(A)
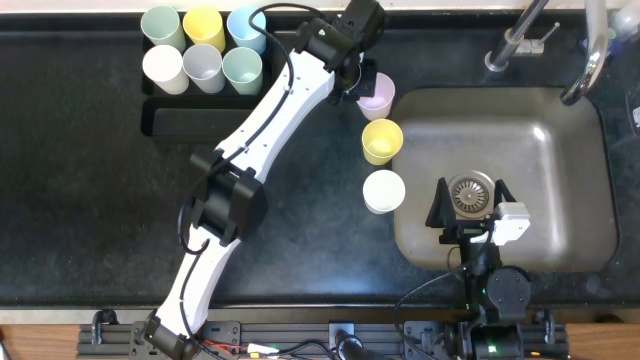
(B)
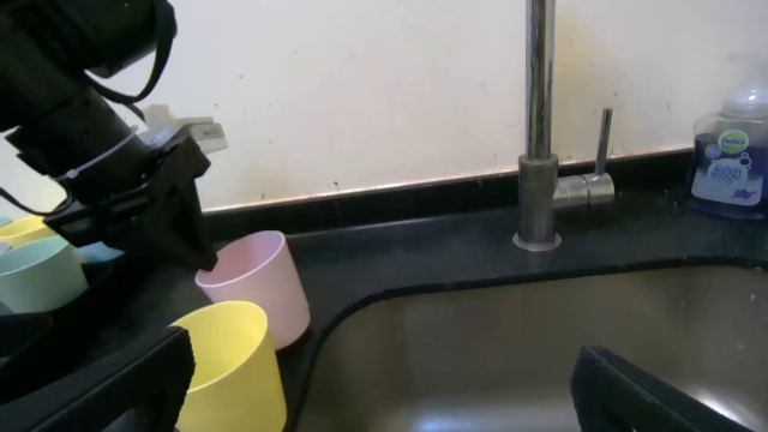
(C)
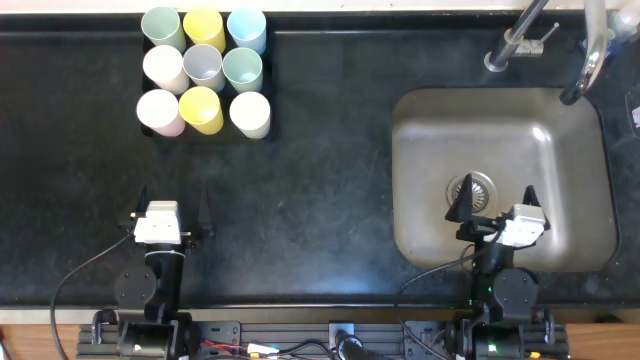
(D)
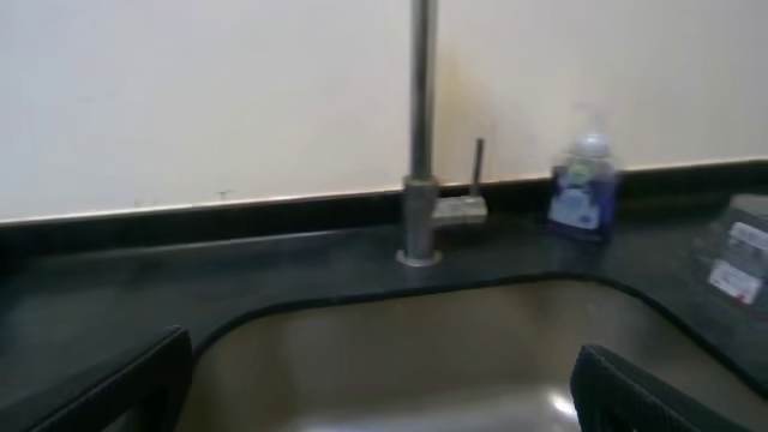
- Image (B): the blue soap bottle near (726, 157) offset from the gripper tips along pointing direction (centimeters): 30
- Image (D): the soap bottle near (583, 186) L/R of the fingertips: right
